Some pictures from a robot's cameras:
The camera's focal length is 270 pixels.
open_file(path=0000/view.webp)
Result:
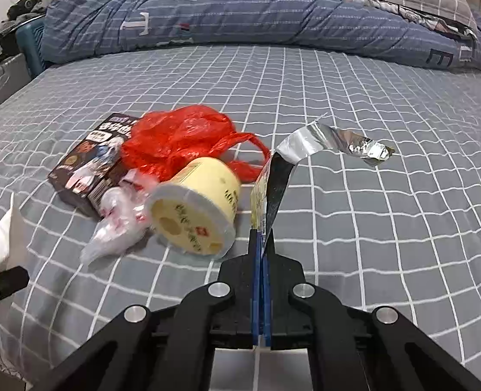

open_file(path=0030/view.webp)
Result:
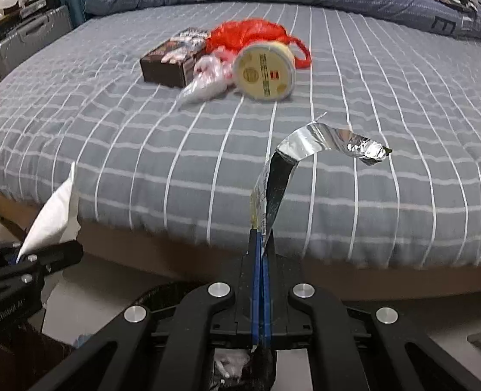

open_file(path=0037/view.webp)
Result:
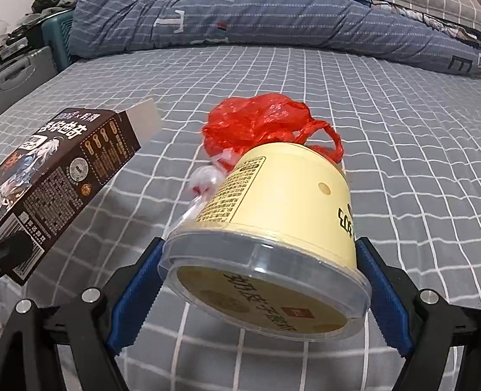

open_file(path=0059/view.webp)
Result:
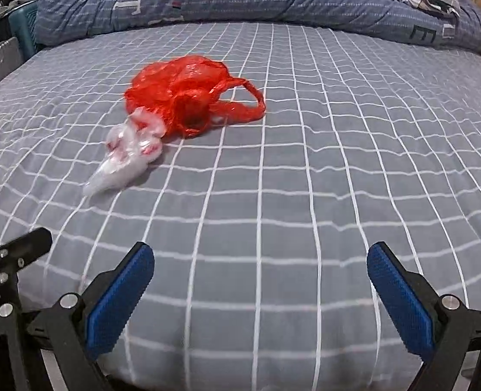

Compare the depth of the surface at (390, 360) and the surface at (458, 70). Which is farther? surface at (458, 70)
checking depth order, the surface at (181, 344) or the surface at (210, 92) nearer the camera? surface at (181, 344)
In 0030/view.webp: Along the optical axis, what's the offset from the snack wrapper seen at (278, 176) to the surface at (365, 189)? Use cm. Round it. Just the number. 14
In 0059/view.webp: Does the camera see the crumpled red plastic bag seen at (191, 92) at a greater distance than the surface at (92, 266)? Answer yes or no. Yes.
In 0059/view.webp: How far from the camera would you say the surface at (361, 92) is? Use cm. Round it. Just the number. 40
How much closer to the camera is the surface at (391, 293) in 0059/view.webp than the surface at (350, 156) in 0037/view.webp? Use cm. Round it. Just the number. 26
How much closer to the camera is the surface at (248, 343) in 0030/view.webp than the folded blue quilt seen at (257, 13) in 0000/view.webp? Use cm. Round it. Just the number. 61
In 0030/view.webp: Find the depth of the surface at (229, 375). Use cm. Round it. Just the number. 53
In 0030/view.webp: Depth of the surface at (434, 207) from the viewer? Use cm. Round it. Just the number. 23
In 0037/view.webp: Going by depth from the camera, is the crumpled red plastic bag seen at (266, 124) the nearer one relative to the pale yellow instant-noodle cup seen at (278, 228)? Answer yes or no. No.
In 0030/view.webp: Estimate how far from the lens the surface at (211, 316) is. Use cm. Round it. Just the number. 7
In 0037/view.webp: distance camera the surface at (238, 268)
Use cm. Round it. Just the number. 7
